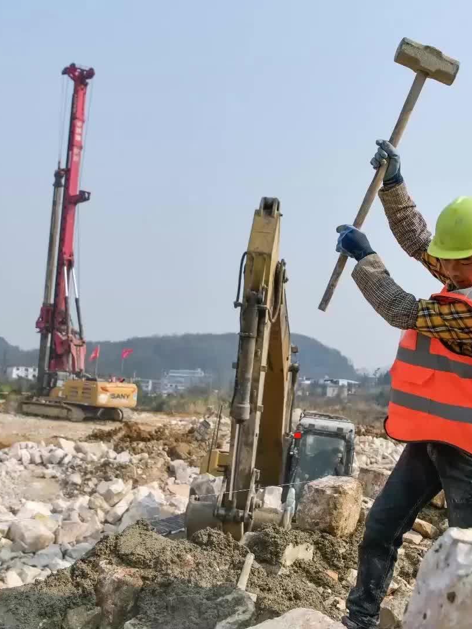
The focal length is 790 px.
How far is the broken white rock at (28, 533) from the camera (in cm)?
618.8
